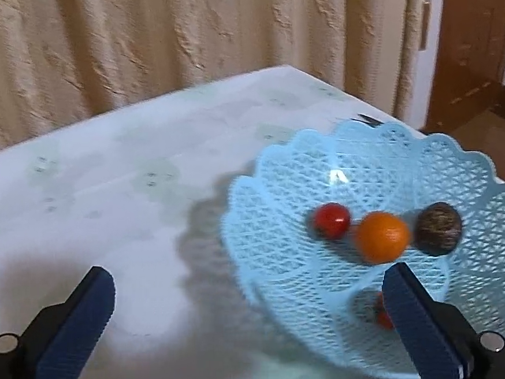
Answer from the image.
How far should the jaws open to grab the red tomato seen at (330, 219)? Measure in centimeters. 2.7
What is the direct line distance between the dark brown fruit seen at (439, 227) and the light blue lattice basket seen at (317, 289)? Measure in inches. 3.9
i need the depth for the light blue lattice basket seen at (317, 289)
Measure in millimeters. 222
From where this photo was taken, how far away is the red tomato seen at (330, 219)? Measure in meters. 0.247
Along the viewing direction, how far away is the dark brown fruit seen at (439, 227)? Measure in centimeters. 22.5
